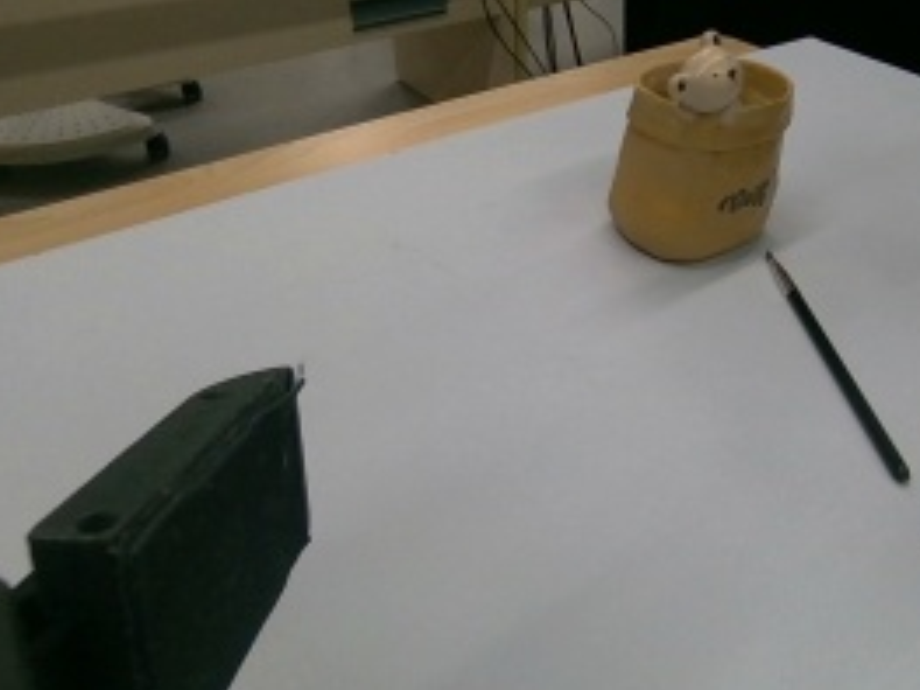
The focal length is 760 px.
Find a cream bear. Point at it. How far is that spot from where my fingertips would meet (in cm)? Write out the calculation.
Where the fingertips would meet: pixel (604, 411), depth ≈ 11.4 cm
Cream bear: pixel (704, 85), depth ≈ 31.6 cm
Ahead = object depth - fingertip depth = 31.6 - 11.4 = 20.2 cm
Right of the fingertips ≈ 5.9 cm
Down from the fingertips ≈ -12.2 cm
Straight-line distance = sqrt(ahead^2 + right^2 + down^2) = sqrt(20.2^2 + 5.9^2 + (-12.2)^2) = 24.3 cm
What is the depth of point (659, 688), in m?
0.214
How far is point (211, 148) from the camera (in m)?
1.835
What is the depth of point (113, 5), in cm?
125.6
